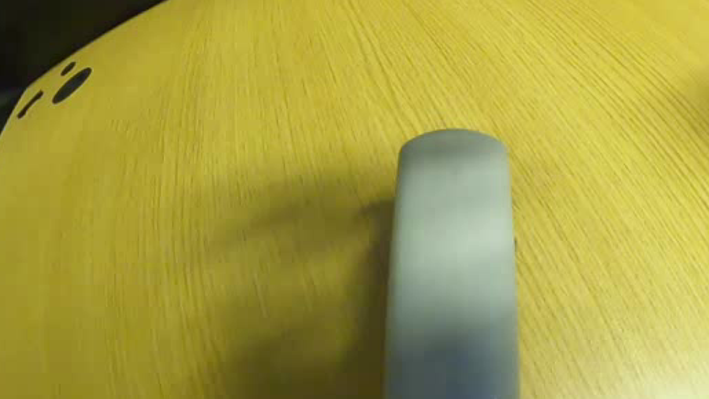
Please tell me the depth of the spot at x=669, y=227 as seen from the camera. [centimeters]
15.4 cm

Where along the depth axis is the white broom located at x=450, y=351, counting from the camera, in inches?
3.9 in

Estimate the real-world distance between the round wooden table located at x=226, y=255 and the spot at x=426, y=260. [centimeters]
10.7 cm

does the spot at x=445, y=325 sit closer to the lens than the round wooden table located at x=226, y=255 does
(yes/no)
yes

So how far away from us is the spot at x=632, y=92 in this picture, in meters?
0.194 m

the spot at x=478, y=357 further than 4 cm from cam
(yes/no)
yes

